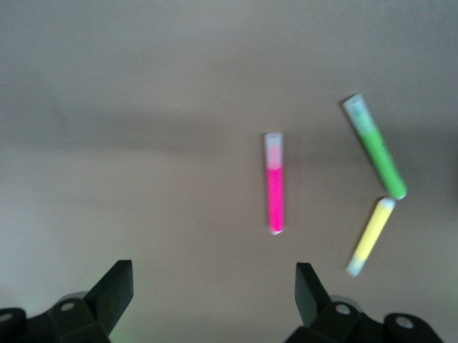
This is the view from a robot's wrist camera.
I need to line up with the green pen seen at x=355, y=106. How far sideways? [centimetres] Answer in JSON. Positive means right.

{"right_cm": 12.0}

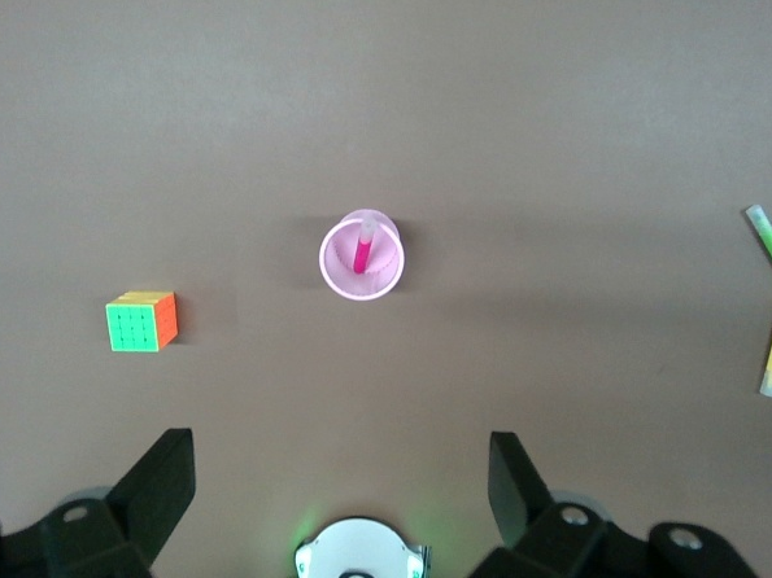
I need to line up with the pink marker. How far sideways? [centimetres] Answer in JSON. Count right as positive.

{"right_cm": 0.3}

